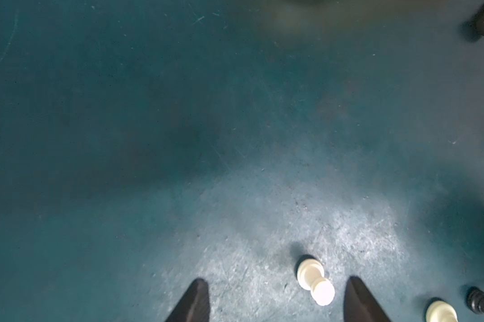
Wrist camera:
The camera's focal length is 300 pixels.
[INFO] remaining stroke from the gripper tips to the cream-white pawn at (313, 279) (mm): 61
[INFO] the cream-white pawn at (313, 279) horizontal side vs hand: right
